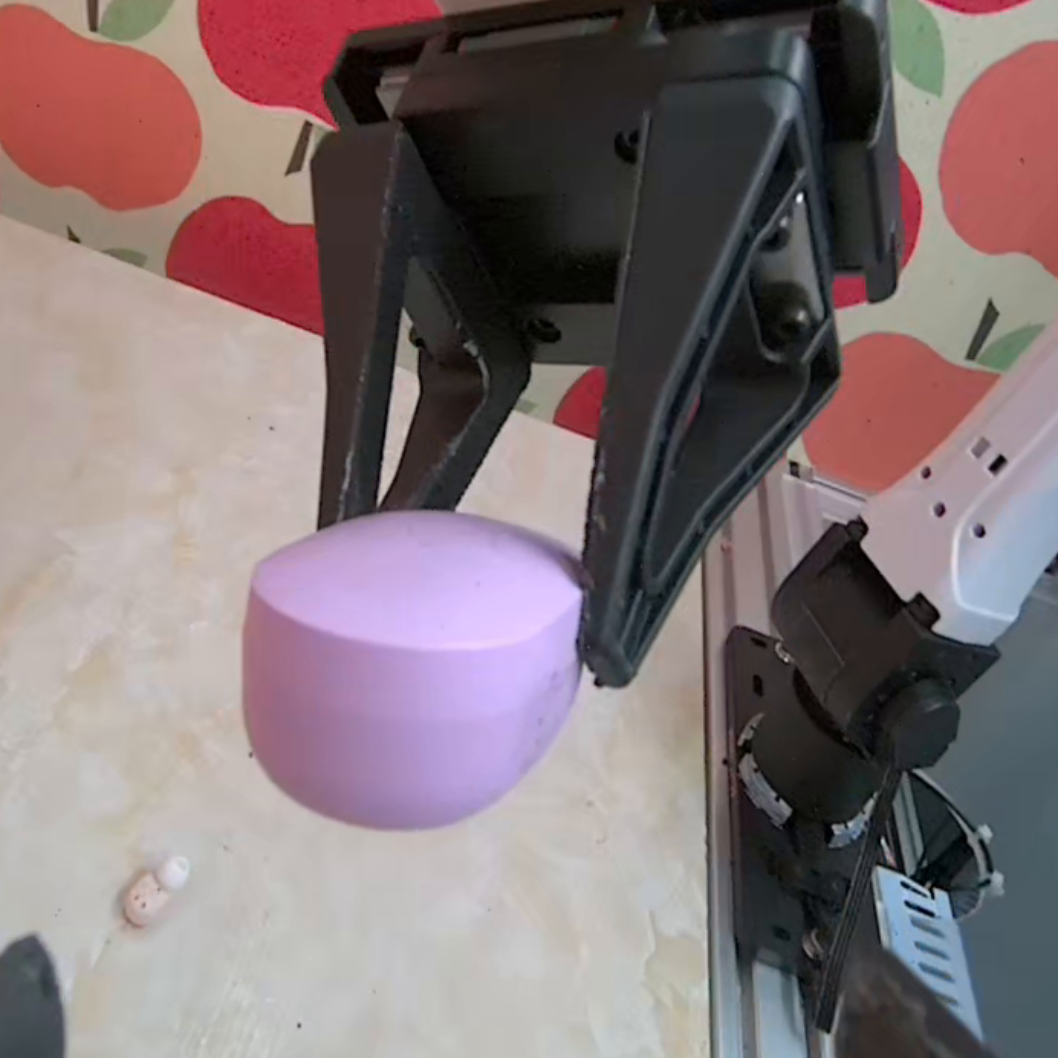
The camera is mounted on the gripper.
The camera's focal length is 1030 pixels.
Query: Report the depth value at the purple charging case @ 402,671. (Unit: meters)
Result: 0.115 meters
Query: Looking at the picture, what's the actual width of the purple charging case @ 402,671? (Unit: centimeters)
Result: 4.1 centimeters
